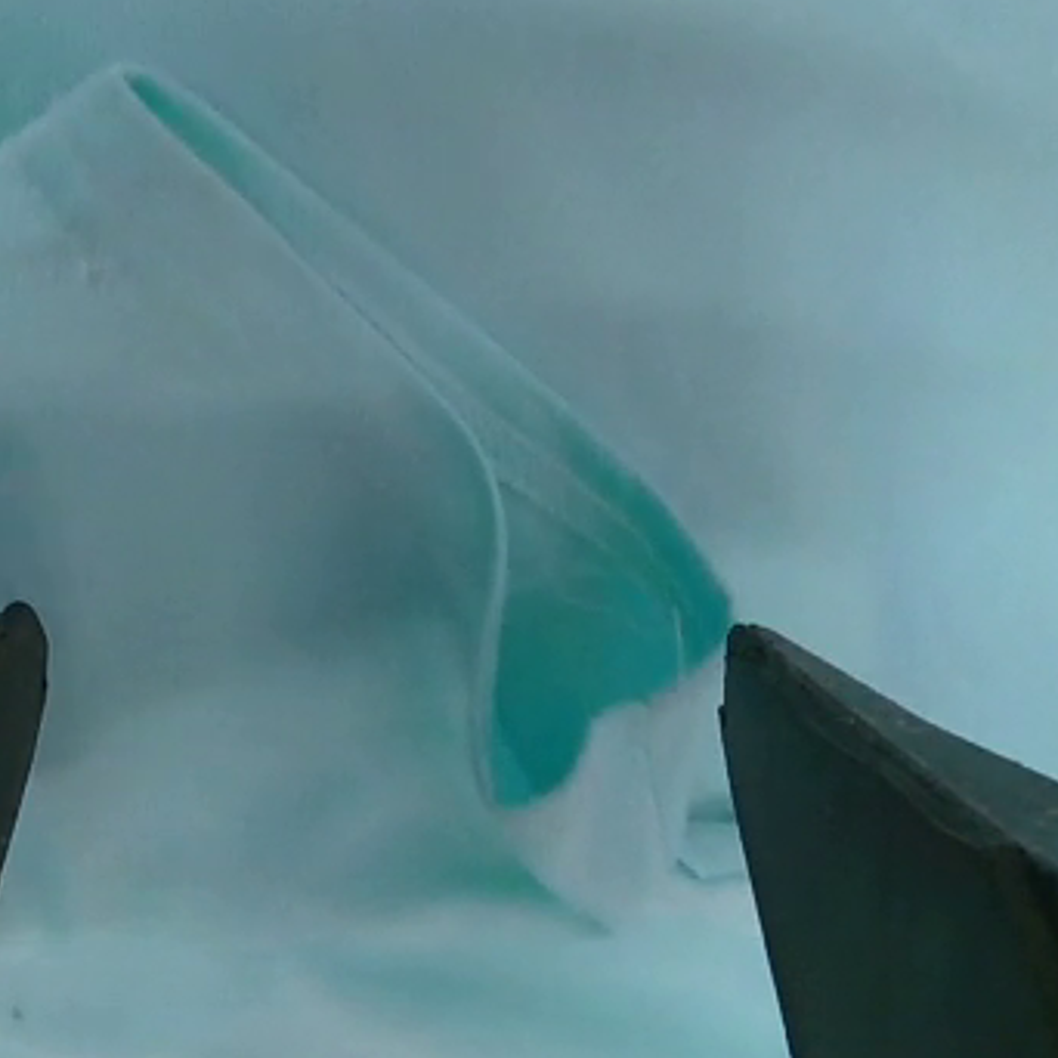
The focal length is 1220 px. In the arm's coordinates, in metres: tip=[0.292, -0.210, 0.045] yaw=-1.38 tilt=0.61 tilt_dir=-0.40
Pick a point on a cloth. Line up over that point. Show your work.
Cloth: pixel (907, 131)
Spot straight below the gripper: (303, 538)
Gap right in the picture ≈ 0.094 m
Gap up in the picture ≈ 0.056 m
Picture right, in the arm's axes = (cos(yaw), sin(yaw)) = (cos(-1.38), sin(-1.38)) = (0.190, -0.982)
Picture up, in the arm's axes = (-sin(yaw), cos(yaw)) = (0.982, 0.190)
Move = gap right × picture right + gap up × picture up = 0.094 × (0.190, -0.982) + 0.056 × (0.982, 0.190) = (0.073, -0.082) m
Goal = tip + move = (0.292, -0.210) + (0.073, -0.082) = (0.365, -0.292) m
Length of the move = √(0.073² + (-0.082)²) = 0.110 m
Lined up already (within 0.02 m)? 0.110 ≥ 0.02, so no
